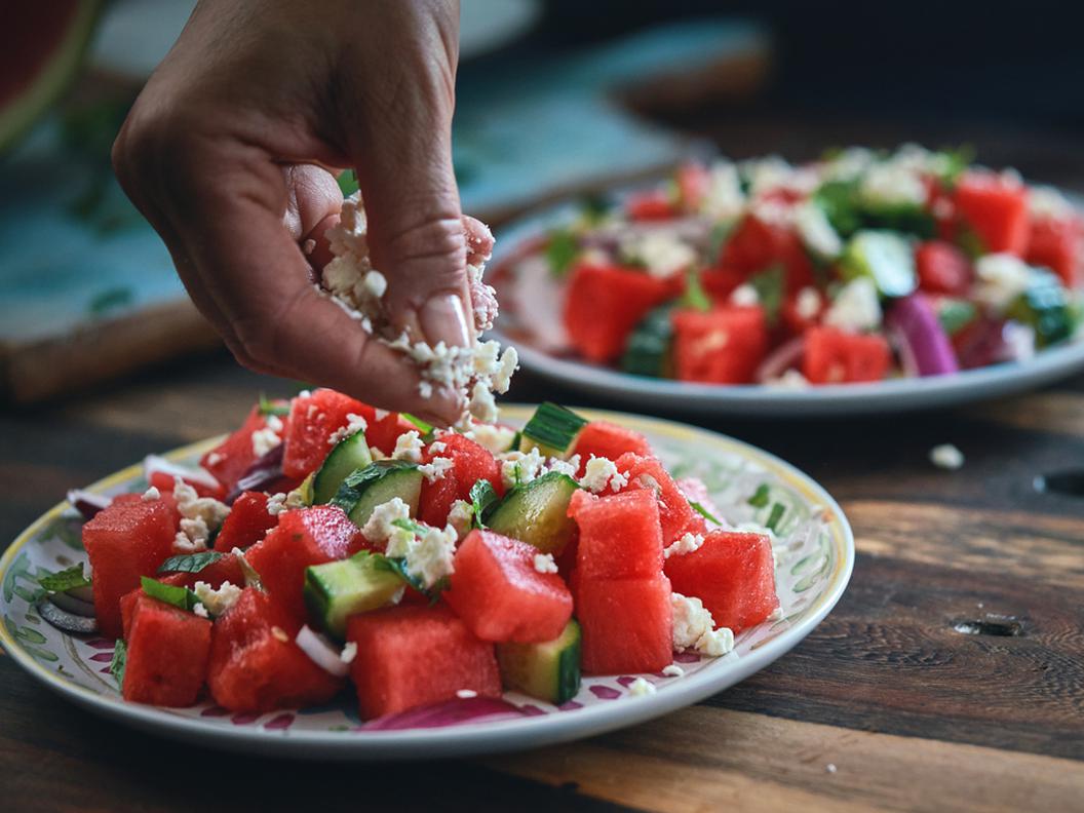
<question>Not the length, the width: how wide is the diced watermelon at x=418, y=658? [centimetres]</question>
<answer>3.5 centimeters</answer>
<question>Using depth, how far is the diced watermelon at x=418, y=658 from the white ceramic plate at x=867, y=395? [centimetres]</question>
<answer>24.1 centimeters</answer>
